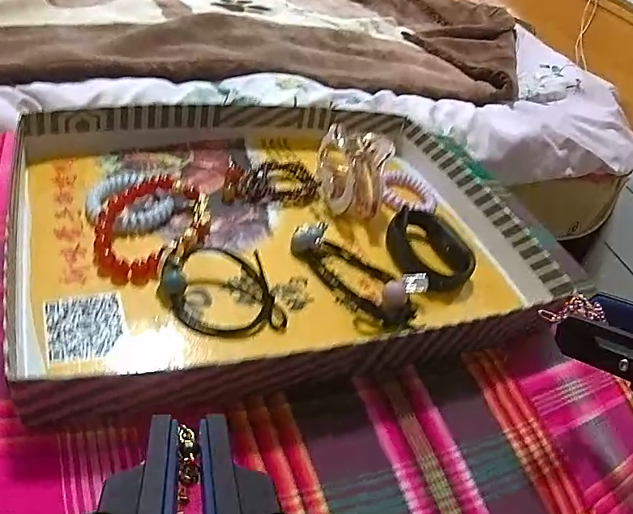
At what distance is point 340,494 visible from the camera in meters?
0.190

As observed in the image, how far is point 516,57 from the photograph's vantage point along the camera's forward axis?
122.6 centimetres

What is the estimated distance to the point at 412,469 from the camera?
210 millimetres

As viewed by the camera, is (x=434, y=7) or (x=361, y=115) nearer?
(x=361, y=115)

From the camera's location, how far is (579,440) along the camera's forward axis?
251 millimetres

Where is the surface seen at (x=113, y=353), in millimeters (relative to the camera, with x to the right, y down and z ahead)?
(-90, 43, 206)

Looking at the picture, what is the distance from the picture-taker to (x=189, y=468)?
0.118 m

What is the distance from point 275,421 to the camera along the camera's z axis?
0.686 ft

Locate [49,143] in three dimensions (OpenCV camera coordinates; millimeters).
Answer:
(-184, -85, 310)

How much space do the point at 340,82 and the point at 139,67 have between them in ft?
1.020

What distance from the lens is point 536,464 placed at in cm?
23.0

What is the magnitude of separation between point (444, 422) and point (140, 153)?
0.269m

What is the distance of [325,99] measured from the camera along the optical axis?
64.6 centimetres

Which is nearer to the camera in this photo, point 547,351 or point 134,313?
point 134,313

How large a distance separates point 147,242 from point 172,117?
0.127m

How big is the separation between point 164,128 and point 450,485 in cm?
30.2

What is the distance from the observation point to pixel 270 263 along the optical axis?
0.920ft

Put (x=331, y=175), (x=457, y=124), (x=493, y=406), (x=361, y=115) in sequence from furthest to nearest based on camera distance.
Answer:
(x=457, y=124) → (x=361, y=115) → (x=331, y=175) → (x=493, y=406)

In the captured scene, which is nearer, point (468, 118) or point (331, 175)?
point (331, 175)

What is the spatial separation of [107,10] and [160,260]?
77.0 cm

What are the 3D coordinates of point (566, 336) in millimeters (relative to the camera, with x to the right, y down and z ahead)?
(117, 32, 207)

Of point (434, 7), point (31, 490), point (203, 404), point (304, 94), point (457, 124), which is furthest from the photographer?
point (434, 7)

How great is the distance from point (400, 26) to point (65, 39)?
99.4cm
